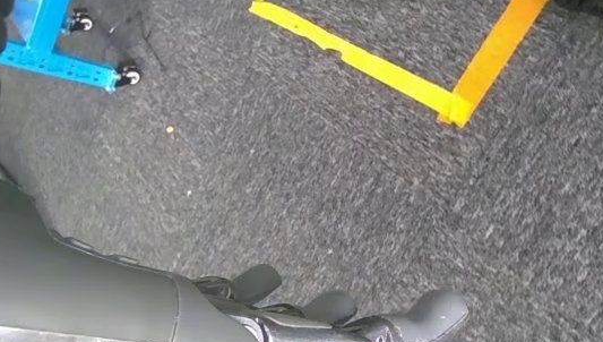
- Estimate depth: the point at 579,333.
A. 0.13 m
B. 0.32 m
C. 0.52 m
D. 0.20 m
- C
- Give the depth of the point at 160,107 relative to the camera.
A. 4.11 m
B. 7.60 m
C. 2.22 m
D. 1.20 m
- D
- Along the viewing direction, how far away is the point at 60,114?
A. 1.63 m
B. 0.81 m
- A
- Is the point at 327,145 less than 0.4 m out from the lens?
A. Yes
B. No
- B
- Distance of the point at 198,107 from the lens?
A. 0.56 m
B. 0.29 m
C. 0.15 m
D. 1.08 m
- D
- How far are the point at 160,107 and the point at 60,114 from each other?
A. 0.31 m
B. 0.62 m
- B
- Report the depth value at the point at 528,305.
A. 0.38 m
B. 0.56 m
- B
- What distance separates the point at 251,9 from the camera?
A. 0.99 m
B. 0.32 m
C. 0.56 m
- A
